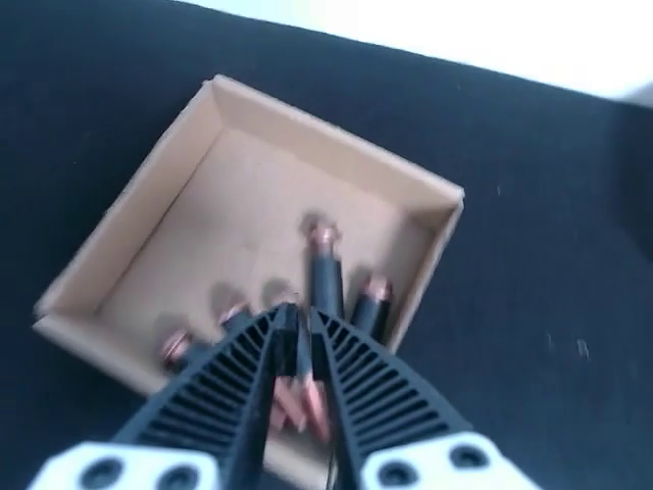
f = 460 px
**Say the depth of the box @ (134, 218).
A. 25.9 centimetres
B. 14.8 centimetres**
A

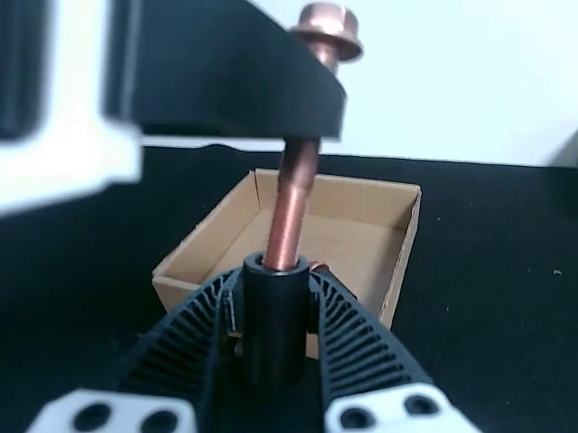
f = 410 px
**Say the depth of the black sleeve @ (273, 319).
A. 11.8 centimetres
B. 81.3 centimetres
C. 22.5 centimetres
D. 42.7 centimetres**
A

